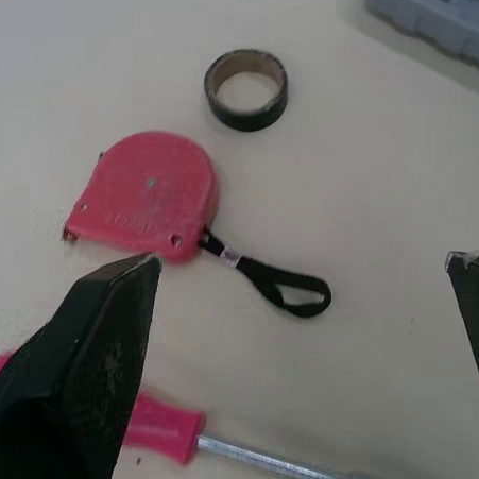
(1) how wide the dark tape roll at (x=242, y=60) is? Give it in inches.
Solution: 1.7
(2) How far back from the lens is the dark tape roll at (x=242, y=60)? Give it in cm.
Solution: 22.1
